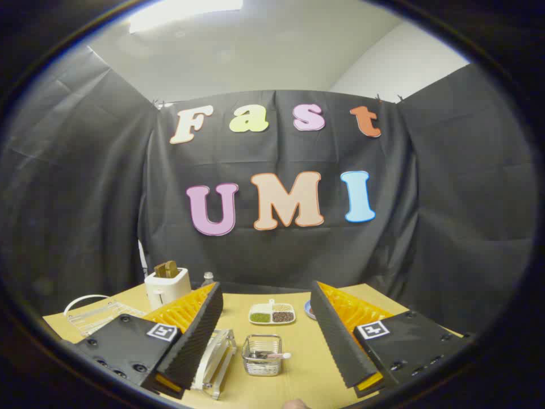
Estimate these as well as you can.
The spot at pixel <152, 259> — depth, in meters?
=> 0.932
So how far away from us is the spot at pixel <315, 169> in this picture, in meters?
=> 0.994
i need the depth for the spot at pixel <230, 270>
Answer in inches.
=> 36.6
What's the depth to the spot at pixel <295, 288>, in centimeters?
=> 89.0
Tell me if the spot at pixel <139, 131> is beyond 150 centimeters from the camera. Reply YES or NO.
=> NO
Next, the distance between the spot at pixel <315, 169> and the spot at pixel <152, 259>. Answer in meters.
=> 1.148
